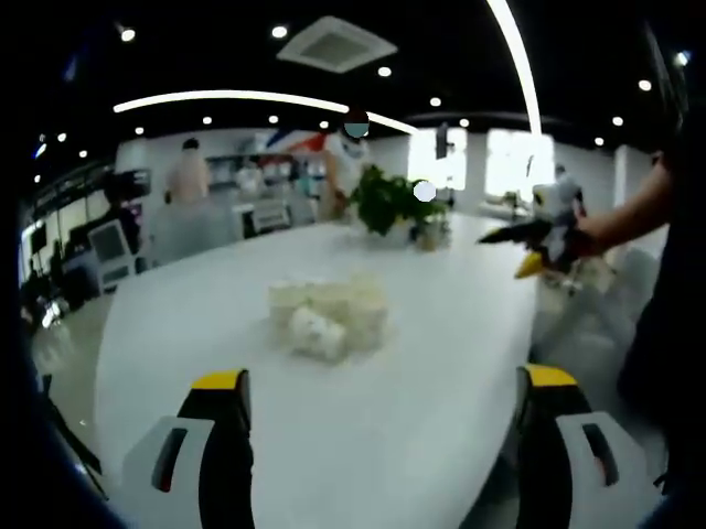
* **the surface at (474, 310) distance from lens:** 49.1 centimetres.
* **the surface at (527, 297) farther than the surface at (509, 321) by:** 9.7 centimetres.
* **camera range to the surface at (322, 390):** 29.1 centimetres.
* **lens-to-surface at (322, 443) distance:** 21.3 centimetres.
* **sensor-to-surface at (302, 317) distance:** 34.7 centimetres.
